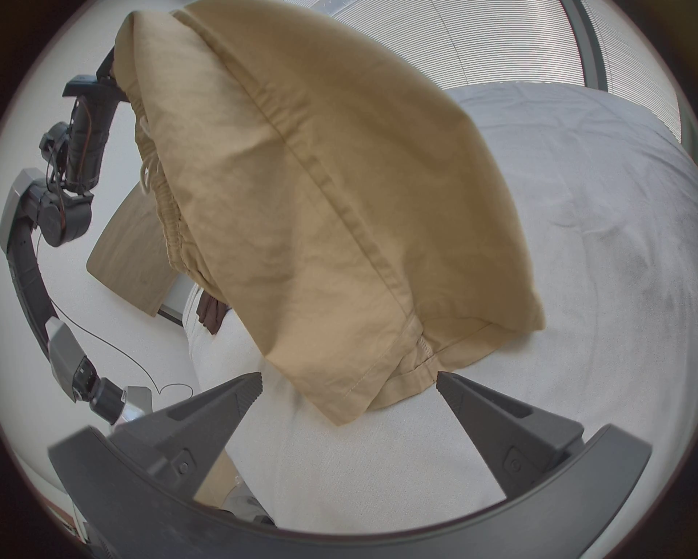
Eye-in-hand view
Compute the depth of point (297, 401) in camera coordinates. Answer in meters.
0.194 meters
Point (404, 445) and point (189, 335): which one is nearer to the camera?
Point (404, 445)
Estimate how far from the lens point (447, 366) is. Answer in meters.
0.139 meters
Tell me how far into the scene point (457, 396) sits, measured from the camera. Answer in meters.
0.069 meters
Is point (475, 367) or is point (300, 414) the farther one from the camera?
Point (300, 414)
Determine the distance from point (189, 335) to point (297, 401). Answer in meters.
0.584 meters
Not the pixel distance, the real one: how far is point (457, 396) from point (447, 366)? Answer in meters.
0.080 meters
